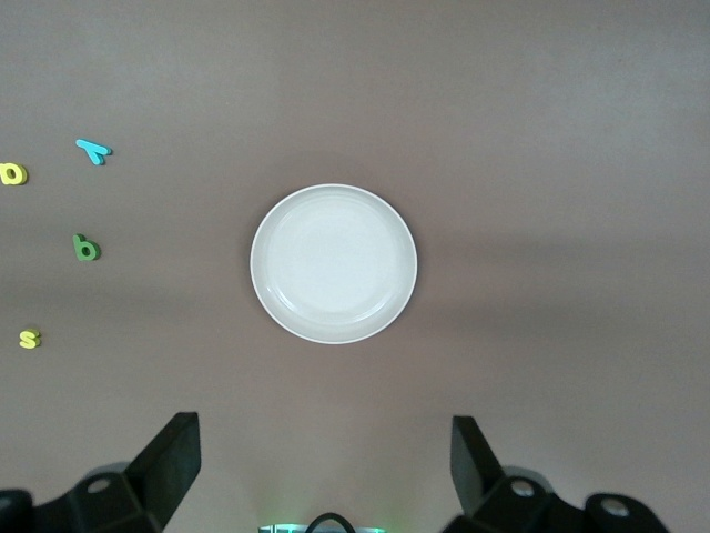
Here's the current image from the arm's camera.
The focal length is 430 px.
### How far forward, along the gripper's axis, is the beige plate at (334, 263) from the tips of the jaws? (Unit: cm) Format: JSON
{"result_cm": 37.1}

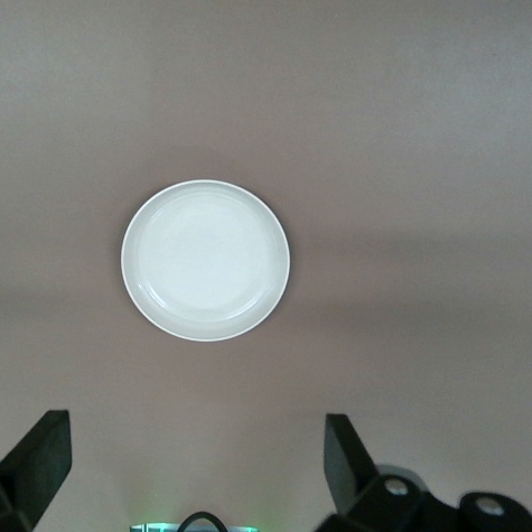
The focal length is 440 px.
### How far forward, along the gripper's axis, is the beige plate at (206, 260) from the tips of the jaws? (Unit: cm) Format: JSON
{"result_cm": 37.1}

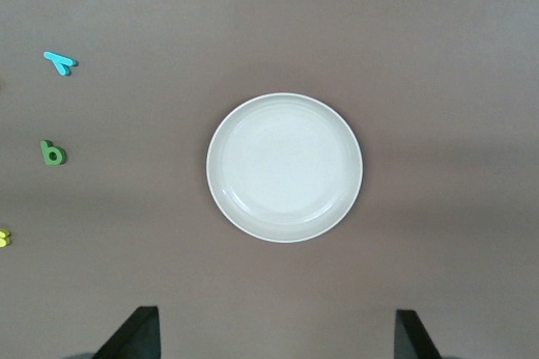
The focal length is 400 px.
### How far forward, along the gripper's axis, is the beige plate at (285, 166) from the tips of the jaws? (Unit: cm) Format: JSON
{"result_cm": 37.0}

